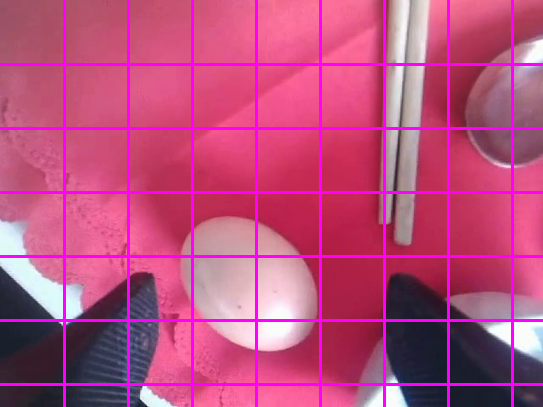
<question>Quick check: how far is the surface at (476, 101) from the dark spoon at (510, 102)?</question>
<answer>1.2cm</answer>
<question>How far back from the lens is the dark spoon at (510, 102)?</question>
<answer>14.8cm</answer>
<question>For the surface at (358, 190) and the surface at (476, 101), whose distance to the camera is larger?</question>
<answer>the surface at (358, 190)</answer>
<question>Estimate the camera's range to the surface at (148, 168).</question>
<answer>16.7cm</answer>
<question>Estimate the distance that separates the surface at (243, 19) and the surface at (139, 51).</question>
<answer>4.0cm</answer>
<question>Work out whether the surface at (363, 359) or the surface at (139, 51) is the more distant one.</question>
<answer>the surface at (363, 359)</answer>
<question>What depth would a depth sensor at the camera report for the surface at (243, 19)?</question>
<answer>15.4cm</answer>
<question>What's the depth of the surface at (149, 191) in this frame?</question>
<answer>16.9cm</answer>
